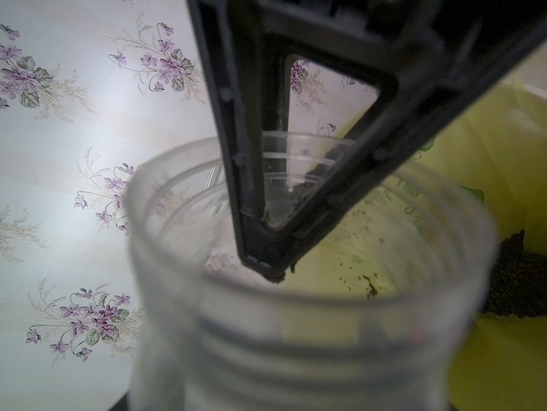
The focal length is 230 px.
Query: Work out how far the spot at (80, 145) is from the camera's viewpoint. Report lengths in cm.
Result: about 39.5 centimeters
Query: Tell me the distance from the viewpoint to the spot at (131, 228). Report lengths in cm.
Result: about 34.9 centimeters
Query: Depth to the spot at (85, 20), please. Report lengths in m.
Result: about 0.382 meters
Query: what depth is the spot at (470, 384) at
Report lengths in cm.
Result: about 20.9 centimeters
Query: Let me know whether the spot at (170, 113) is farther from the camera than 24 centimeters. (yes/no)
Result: yes
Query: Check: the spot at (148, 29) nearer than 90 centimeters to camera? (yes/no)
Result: yes
